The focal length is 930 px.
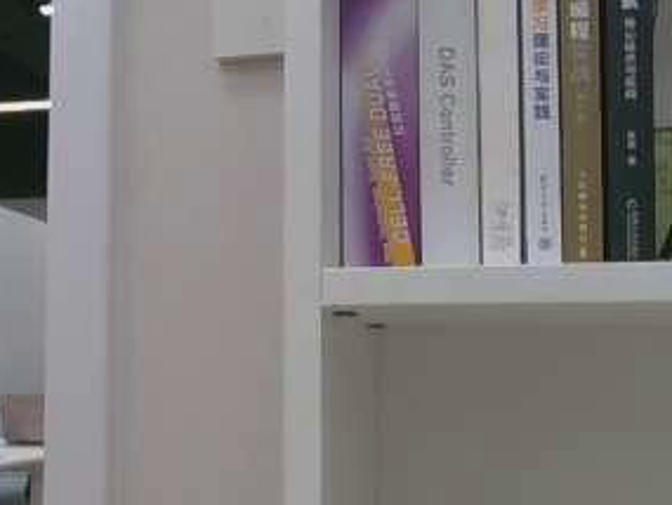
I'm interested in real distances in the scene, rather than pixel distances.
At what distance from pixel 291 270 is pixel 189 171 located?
30.1 cm

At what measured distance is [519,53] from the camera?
19.47 inches

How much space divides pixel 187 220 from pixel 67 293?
11.1 centimetres

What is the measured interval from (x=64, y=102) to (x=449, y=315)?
378 millimetres

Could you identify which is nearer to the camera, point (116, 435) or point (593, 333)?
point (593, 333)

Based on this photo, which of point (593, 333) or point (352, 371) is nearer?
point (352, 371)

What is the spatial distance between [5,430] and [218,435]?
3844 millimetres

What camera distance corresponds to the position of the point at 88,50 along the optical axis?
0.730m

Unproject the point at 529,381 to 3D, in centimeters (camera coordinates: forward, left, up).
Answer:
(65.0, -13.5, -9.1)

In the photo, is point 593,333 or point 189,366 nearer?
point 593,333

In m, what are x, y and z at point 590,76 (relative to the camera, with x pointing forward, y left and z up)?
(0.486, -0.129, 0.089)

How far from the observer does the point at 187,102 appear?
728 millimetres

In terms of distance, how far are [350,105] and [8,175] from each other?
6749 millimetres

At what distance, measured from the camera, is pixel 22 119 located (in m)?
6.840

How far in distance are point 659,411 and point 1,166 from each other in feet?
22.268

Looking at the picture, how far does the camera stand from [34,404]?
4237 millimetres

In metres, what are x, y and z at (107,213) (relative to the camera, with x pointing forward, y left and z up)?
(0.710, 0.176, 0.029)

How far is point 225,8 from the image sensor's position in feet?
2.386

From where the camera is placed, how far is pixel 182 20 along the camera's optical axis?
73.7 centimetres

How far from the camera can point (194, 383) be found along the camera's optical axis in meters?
0.700

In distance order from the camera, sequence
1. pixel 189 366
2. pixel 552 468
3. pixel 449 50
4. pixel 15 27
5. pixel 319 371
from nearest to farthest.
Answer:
pixel 319 371, pixel 449 50, pixel 552 468, pixel 189 366, pixel 15 27

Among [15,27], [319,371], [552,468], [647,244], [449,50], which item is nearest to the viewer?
[319,371]

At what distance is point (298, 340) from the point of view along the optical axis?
0.439 meters
